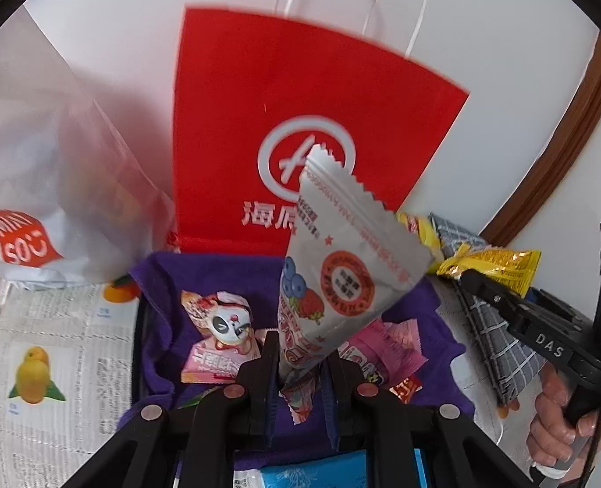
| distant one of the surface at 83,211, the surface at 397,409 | the surface at 83,211 |
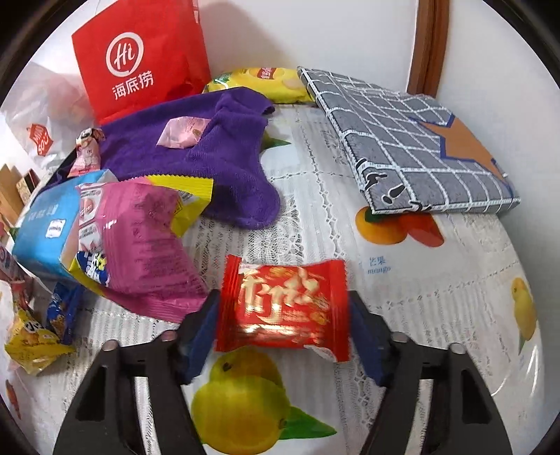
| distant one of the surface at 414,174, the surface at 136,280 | the surface at 414,174 |
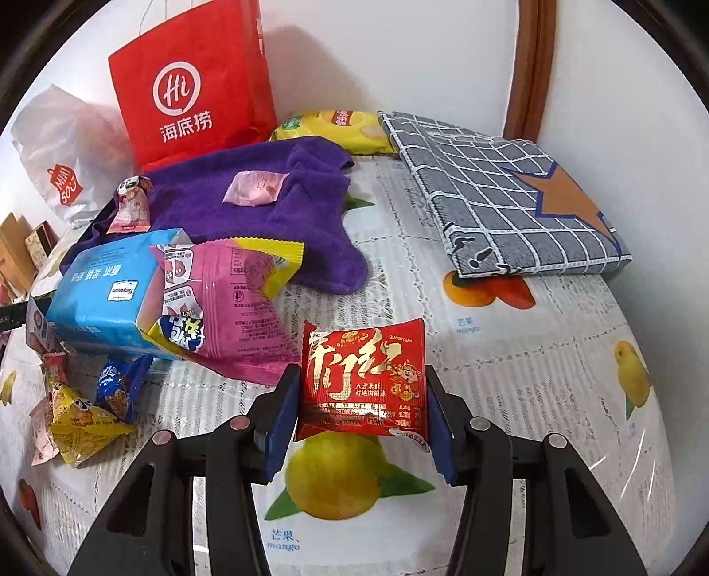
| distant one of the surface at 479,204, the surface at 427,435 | the surface at 479,204 |
